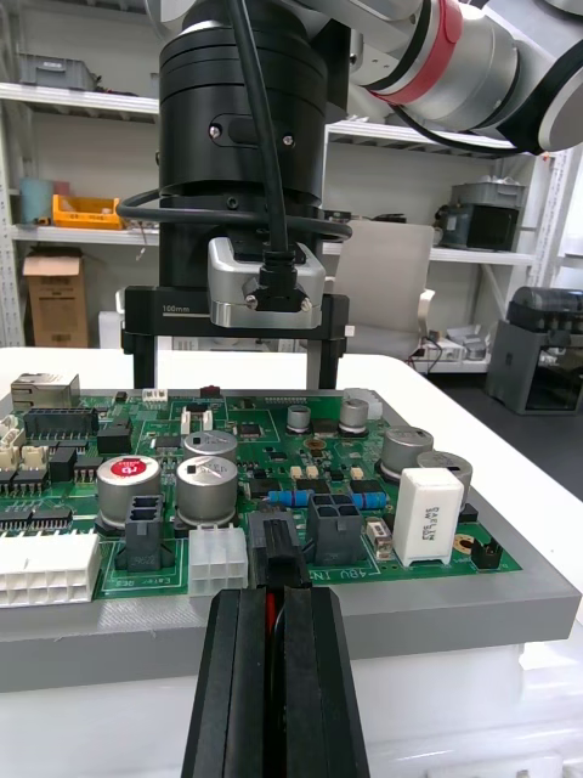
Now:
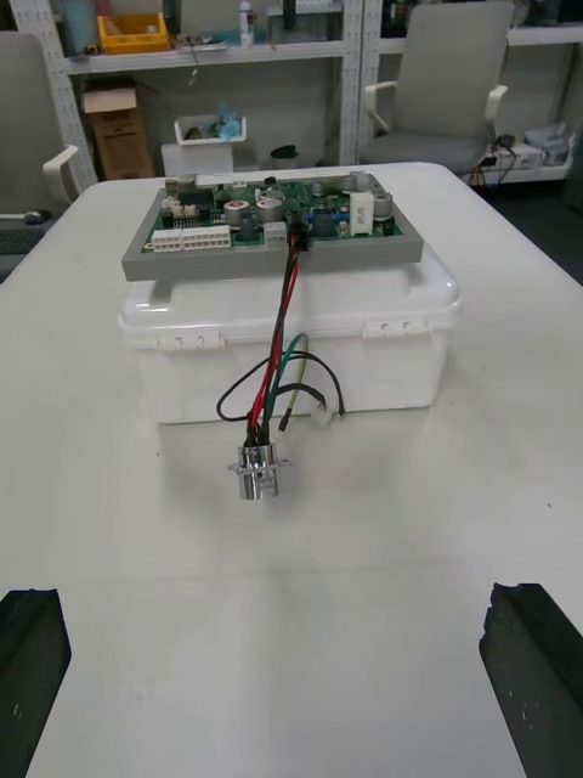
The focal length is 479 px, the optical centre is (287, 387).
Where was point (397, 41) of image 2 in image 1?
[335, 245]
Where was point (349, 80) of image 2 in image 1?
hidden
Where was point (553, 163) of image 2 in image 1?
[474, 358]
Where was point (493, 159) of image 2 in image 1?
[422, 351]
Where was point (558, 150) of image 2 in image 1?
[477, 347]
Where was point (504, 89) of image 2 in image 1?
[432, 293]
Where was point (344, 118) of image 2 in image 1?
hidden
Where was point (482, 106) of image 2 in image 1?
[415, 305]
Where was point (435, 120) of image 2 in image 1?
[371, 313]
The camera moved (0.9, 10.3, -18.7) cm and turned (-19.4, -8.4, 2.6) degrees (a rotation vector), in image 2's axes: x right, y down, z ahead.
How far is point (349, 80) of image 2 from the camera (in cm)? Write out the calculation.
In image 1: hidden, so can't triangulate
Depth: about 241.8 cm
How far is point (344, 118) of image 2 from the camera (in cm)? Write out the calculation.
In image 1: hidden, so can't triangulate
Depth: about 252.4 cm
